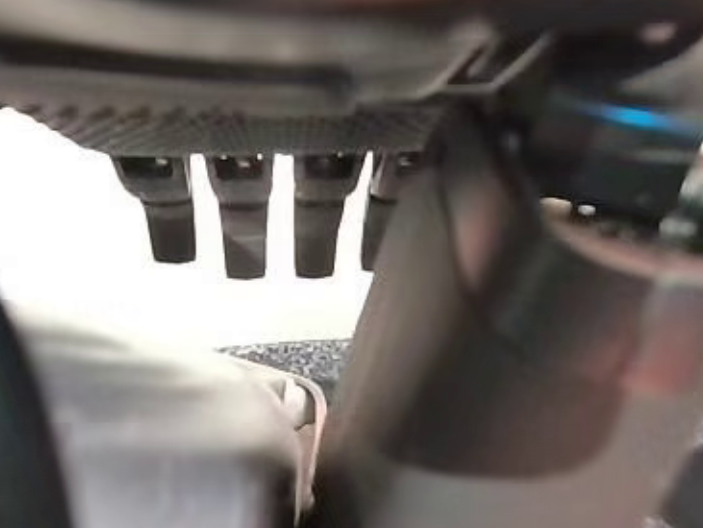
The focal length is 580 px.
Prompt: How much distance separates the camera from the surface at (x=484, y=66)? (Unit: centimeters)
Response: About 6.3 centimeters.

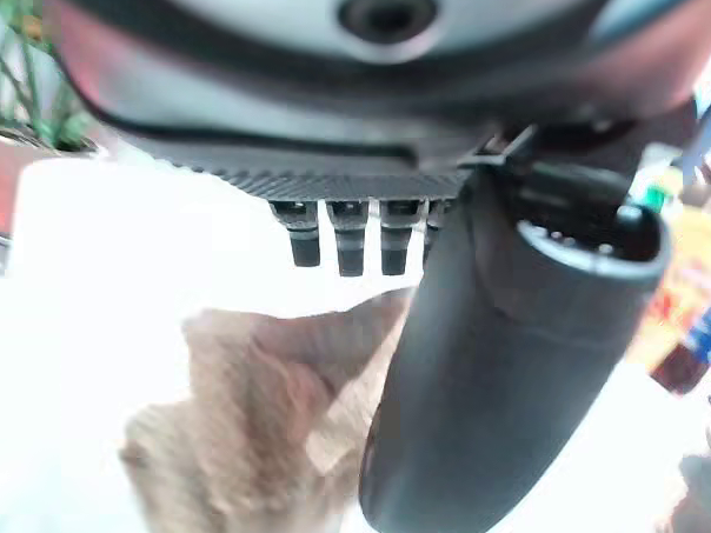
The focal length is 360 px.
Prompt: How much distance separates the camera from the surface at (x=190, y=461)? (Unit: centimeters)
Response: About 12.3 centimeters.

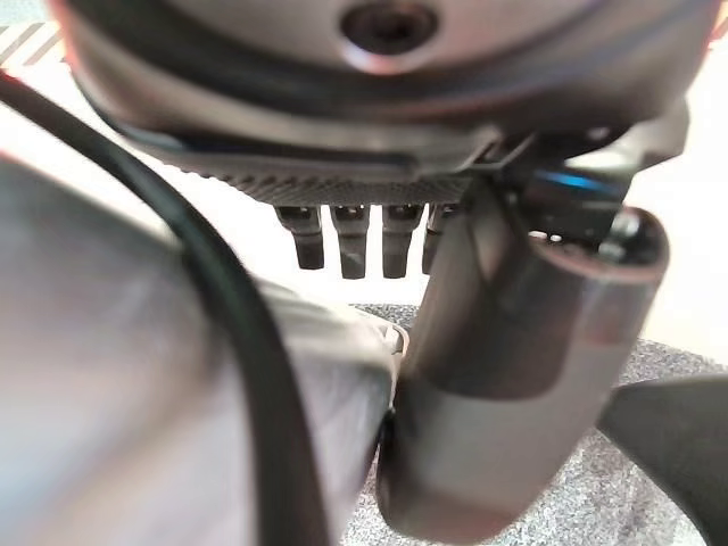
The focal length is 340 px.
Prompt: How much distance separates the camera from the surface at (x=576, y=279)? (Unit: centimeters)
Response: About 6.3 centimeters.

